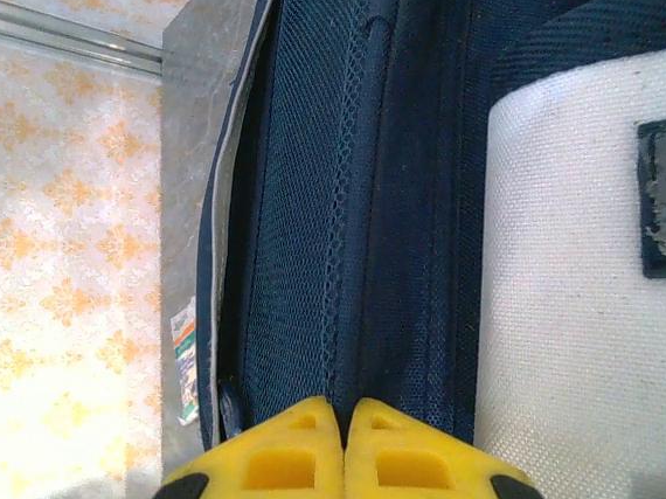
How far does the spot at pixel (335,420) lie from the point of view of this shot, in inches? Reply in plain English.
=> Approximately 3.2 inches.
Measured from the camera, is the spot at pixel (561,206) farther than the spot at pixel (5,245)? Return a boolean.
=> False
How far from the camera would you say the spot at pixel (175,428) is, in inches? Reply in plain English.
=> Maybe 21.5 inches.
